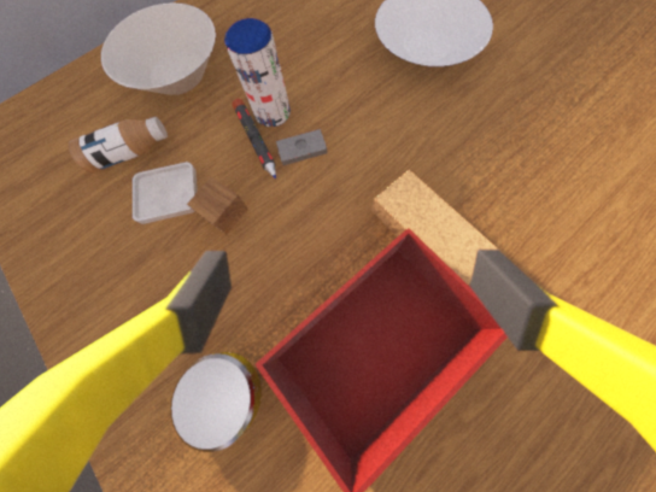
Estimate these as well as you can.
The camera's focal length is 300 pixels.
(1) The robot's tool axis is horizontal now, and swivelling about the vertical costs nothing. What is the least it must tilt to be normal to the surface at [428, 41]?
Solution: 90 degrees.
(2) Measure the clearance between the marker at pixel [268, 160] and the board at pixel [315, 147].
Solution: 0.9 cm.
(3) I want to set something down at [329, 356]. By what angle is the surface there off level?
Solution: 0 degrees.
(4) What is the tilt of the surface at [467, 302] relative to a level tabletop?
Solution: 90 degrees.
